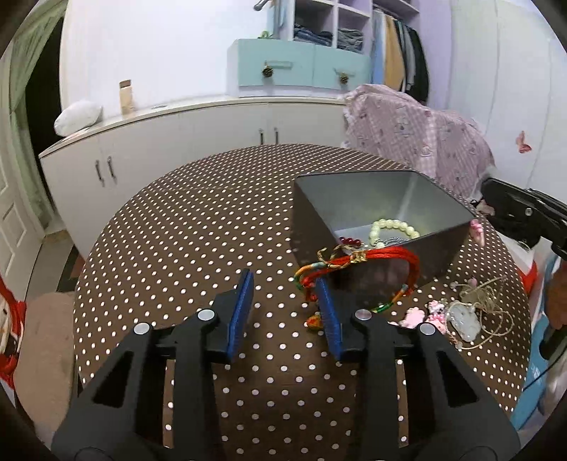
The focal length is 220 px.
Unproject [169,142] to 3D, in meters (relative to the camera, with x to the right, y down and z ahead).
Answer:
(-0.468, -0.313, 0.765)

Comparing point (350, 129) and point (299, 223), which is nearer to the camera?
point (299, 223)

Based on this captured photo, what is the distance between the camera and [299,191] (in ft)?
0.512

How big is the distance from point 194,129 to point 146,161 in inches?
9.62

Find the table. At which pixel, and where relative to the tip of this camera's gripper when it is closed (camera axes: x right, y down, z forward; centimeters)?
(198, 227), offset (-8.9, -2.6, 8.6)

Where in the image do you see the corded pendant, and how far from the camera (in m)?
[461, 316], 0.123 m

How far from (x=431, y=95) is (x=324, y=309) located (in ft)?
5.279

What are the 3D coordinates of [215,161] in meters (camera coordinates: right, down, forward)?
(-0.121, -0.101, 0.364)

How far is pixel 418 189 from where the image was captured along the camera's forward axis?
7.83 inches

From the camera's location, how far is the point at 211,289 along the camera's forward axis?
0.156m

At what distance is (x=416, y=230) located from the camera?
0.209 meters

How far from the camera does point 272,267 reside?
179mm

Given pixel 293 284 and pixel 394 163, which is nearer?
pixel 293 284

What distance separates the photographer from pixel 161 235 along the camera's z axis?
20.3 centimetres

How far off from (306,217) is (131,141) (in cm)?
89.3

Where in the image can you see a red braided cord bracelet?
(358, 264)

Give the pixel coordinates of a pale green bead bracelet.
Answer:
(393, 229)

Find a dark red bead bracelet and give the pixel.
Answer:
[351, 242]

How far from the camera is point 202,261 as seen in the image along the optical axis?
0.180 m

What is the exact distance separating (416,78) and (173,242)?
1.511 metres

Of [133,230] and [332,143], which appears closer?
[133,230]

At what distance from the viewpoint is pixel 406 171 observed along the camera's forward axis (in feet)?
0.646
